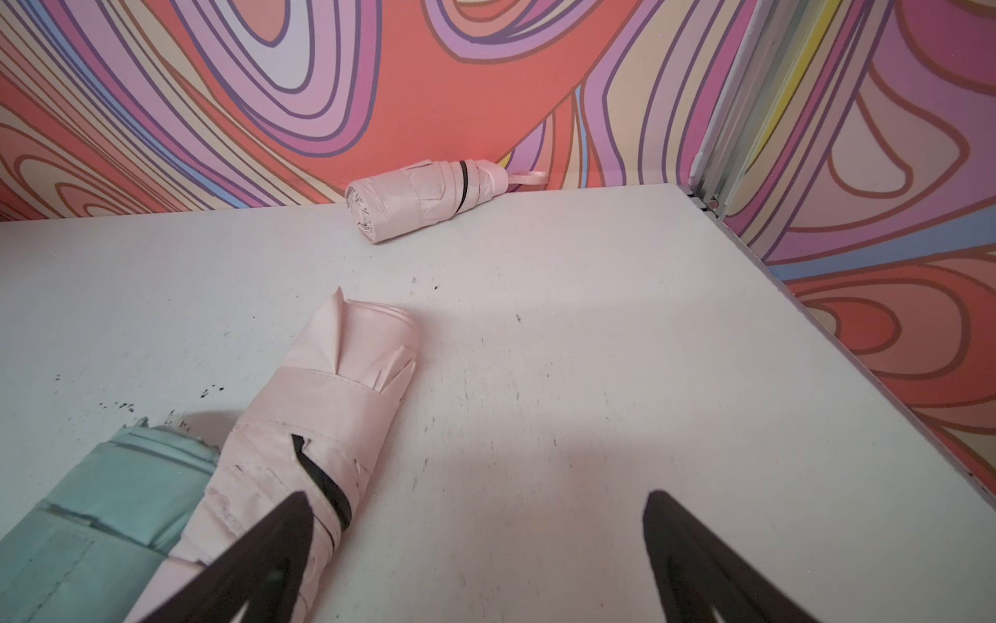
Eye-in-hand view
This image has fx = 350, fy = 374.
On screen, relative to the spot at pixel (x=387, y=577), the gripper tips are higher.
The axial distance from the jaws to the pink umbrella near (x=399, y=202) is 25 centimetres.
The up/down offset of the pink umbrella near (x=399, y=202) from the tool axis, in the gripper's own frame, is 3 centimetres up.
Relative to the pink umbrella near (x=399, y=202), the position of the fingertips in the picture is lower.
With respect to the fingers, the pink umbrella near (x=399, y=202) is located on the left.
